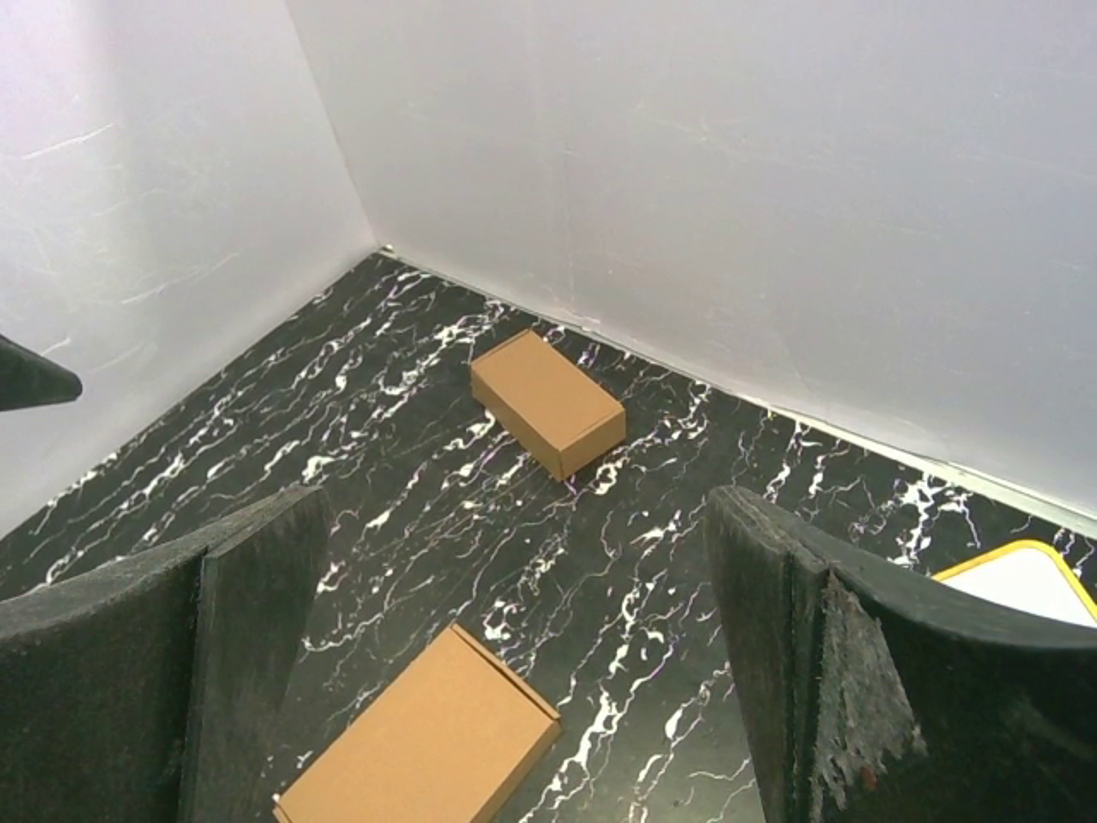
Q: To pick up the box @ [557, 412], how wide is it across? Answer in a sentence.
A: That'd be about 10.7 cm.
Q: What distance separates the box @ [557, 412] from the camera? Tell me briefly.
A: Around 74.5 cm.
